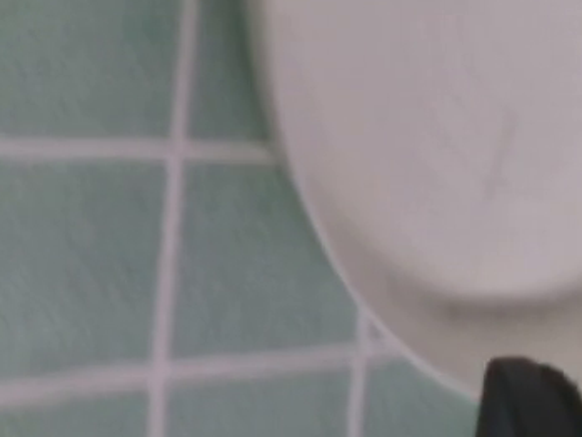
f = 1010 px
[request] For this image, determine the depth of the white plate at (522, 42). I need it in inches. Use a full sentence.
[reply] Looking through the camera, the white plate at (522, 42) is about 9.2 in away.
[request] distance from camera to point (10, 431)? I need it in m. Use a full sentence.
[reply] In this image, the depth of point (10, 431) is roughly 0.202 m.
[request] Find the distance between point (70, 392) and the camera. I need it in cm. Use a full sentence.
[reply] The camera sees point (70, 392) at a depth of 20.6 cm.
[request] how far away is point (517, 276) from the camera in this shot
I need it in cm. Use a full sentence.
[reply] The camera is separated from point (517, 276) by 25.1 cm.
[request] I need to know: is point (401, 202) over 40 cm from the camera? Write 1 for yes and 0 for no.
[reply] 0
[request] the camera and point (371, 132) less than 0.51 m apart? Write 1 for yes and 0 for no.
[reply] 1
